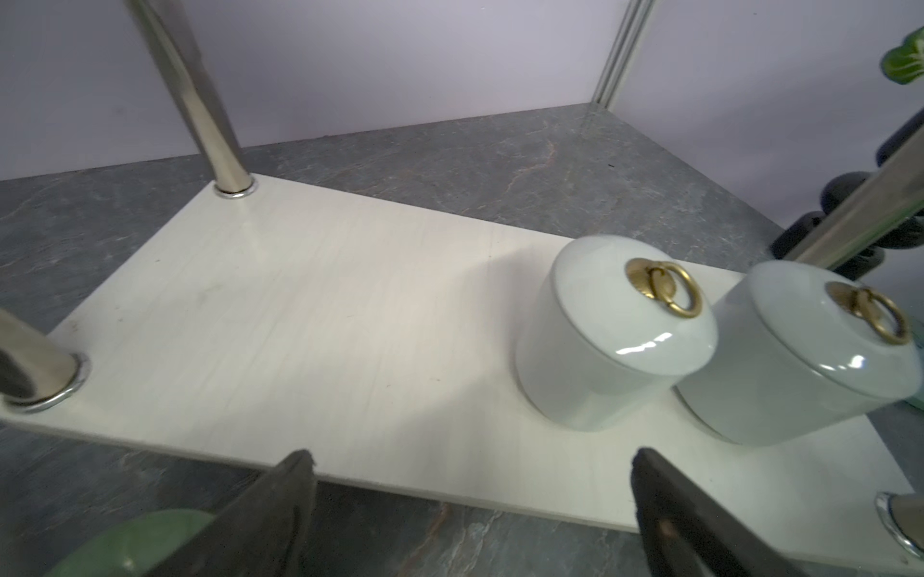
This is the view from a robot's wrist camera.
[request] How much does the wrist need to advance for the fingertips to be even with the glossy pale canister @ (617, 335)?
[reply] Looking down the gripper's axis, the fingertips are behind the glossy pale canister @ (617, 335) by 43 millimetres.
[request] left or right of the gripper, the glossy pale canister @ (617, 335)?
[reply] Relative to the end effector, the glossy pale canister @ (617, 335) falls on the right.
